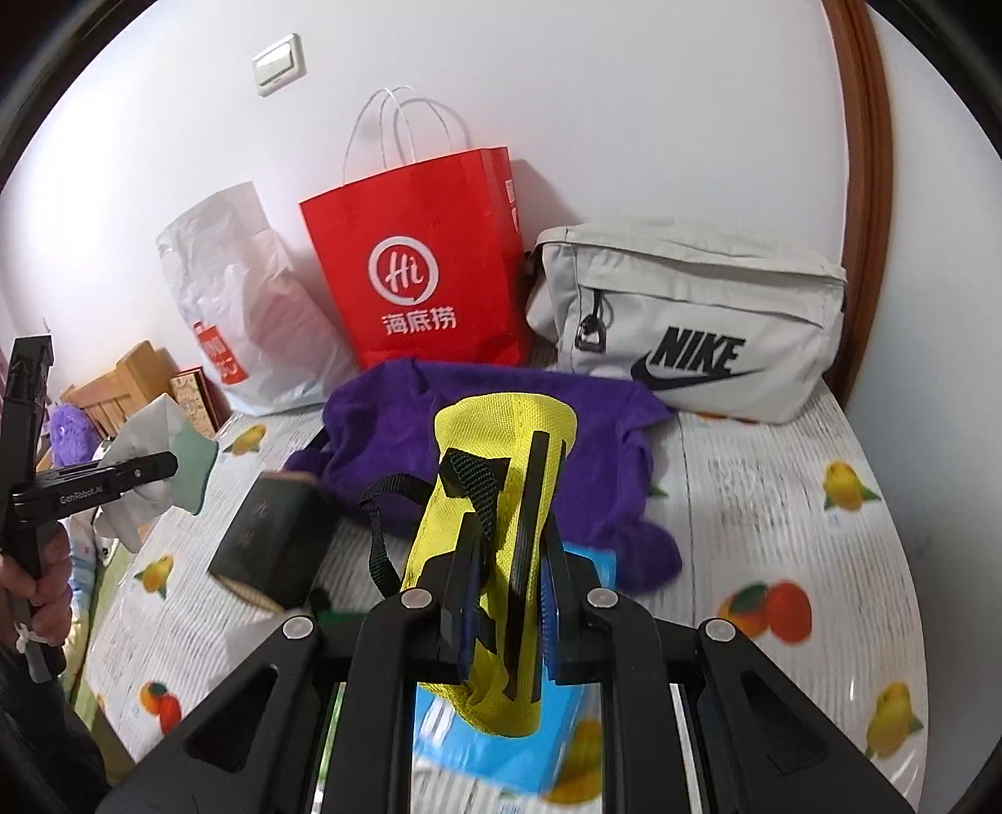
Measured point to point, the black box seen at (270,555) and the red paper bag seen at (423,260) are 328 mm apart.
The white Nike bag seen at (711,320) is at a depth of 321 mm.
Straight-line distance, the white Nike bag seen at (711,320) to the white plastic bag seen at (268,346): 503 mm.
